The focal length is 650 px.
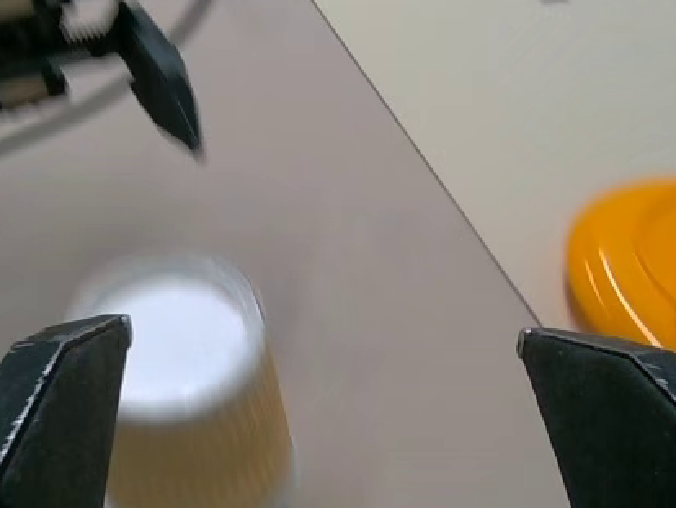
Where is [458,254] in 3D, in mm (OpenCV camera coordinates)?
(80, 0, 443)

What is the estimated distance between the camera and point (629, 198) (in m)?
0.440

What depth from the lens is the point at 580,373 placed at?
8.7 centimetres

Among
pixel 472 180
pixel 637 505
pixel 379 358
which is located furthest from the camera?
pixel 472 180

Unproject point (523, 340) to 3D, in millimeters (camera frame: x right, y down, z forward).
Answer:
(29, 14, 105)

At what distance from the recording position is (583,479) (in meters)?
0.086

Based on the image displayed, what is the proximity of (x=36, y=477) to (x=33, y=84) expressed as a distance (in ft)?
0.726

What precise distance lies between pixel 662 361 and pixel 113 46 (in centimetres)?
23.6

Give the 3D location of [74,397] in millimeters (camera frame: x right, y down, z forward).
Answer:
(-31, 17, 72)

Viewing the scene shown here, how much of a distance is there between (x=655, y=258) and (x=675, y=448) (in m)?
0.360

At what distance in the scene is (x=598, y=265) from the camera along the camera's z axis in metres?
0.398

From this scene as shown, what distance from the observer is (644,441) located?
0.074 m

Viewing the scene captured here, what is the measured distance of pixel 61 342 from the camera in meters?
0.075

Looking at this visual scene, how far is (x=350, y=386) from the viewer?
0.358 m

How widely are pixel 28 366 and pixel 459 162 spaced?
0.470 m

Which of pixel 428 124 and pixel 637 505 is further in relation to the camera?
pixel 428 124

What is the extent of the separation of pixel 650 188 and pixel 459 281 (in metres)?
0.143

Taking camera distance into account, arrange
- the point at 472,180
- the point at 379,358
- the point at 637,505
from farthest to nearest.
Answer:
the point at 472,180
the point at 379,358
the point at 637,505

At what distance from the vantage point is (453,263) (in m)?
0.436

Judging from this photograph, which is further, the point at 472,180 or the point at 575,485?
the point at 472,180

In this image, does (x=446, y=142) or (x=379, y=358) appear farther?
(x=446, y=142)

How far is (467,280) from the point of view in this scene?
1.400 feet

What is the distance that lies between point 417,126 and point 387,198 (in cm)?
9.5
